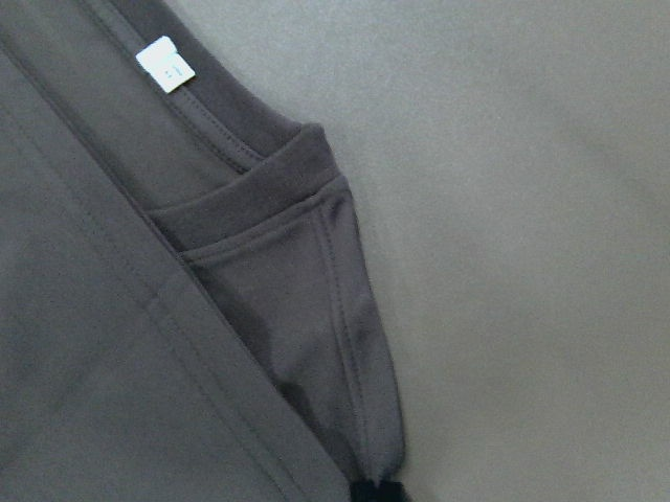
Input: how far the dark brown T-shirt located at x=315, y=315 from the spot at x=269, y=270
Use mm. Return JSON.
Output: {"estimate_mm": 22}
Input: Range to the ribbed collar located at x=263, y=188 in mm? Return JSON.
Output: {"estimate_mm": 163}
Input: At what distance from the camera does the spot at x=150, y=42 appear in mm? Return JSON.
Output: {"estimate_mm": 172}
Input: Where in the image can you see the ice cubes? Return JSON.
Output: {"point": null}
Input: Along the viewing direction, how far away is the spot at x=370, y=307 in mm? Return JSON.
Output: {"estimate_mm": 158}
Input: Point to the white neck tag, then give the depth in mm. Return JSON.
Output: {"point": [169, 65], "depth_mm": 170}
